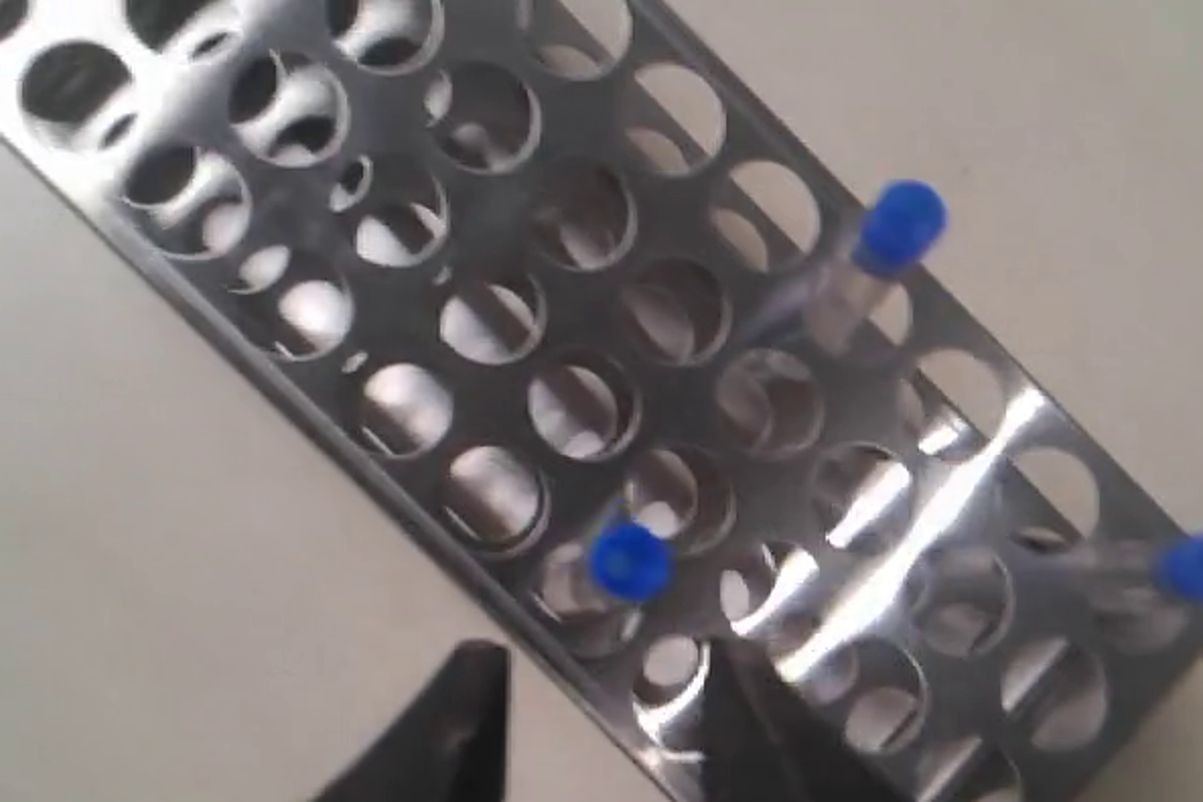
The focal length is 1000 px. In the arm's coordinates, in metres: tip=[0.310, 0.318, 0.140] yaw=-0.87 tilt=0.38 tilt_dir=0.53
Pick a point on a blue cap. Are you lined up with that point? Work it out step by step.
Blue cap: pixel (631, 561)
Spot straight below the gripper: (578, 619)
Error right in the picture ≈ 0.006 m
Error up in the picture ≈ 0.015 m
Picture right, in the arm's axes = (cos(yaw), sin(yaw)) = (cos(-0.87), sin(-0.87)) = (0.645, -0.764)
Picture up, in the arm's axes = (-sin(yaw), cos(yaw)) = (0.764, 0.645)
Move = error right × picture right + error up × picture up = 0.006 × (0.645, -0.764) + 0.015 × (0.764, 0.645) = (0.015, 0.005) m
Target = tip + move = (0.310, 0.318) + (0.015, 0.005) = (0.325, 0.323) m
Distance to move = √(0.015² + 0.005²) = 0.016 m
Lined up (within 0.02 m)? 0.016 < 0.02, so yes
